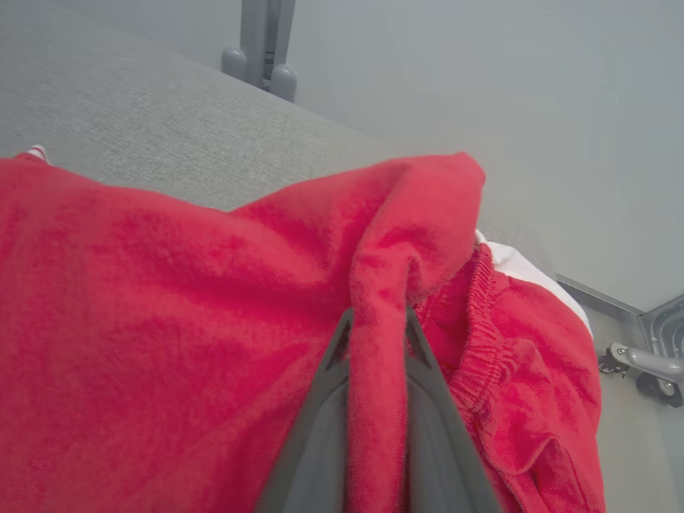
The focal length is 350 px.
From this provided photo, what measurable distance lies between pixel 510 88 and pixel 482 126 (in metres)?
0.070

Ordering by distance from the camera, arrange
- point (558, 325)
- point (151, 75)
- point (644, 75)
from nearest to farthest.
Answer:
point (558, 325), point (151, 75), point (644, 75)

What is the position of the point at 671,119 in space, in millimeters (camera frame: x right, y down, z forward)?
(469, -196, 450)

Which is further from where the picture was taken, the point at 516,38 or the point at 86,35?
the point at 516,38

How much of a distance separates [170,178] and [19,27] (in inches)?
7.91

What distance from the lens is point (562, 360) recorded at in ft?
0.611

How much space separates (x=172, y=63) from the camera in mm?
302

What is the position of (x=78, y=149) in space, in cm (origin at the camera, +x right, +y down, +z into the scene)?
(-15.1, -6.2, 21.1)

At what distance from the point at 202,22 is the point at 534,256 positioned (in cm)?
56.5

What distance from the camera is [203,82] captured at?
297 millimetres

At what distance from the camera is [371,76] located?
0.546 m

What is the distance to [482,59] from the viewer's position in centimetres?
47.8

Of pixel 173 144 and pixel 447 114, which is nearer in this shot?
pixel 173 144

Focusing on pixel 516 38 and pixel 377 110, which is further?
pixel 377 110

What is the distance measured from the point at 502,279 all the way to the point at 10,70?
342 millimetres

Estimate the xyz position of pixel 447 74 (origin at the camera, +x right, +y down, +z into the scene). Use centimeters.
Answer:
(15.5, -27.0, 50.8)

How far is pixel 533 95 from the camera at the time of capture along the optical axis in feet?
1.613

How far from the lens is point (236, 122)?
10.78 inches

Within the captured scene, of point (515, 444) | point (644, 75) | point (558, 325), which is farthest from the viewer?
point (644, 75)

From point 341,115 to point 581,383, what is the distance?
54.7 centimetres

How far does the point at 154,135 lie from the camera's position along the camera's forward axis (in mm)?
237

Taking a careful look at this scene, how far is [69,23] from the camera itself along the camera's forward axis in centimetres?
29.8

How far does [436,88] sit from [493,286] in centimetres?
44.2
